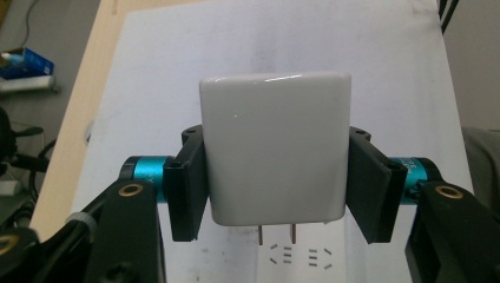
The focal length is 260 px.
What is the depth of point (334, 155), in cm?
8.6
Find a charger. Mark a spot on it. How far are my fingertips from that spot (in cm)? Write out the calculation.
Where the fingertips would meet: at (273, 146), depth ≈ 11.2 cm
Charger: at (274, 146), depth ≈ 8.5 cm
Forward = object depth - fingertip depth = 8.5 - 11.2 = -2.7 cm
Right of the fingertips ≈ -0.2 cm
Down from the fingertips ≈ 0.0 cm
Straight-line distance = √(forward² + right² + down²) = √((-2.7)² + (-0.2)² + 0.0²) = 2.7 cm
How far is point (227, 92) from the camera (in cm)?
8.0
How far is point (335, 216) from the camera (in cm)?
9.3
